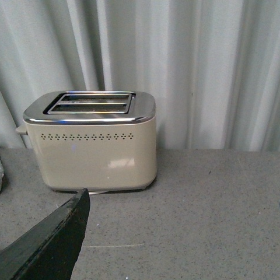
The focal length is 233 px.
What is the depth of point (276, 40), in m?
0.525
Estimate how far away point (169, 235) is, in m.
0.416
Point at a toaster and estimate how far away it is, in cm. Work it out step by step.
Location: (93, 149)
Edges: (31, 142), (155, 142)
Span in the image = 155 - 31 = 124 px
True span ≈ 23.9 cm
Distance = focal length · true span / span in the image = 233 · 23.9 / 124 = 44.9 cm
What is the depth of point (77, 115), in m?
0.420
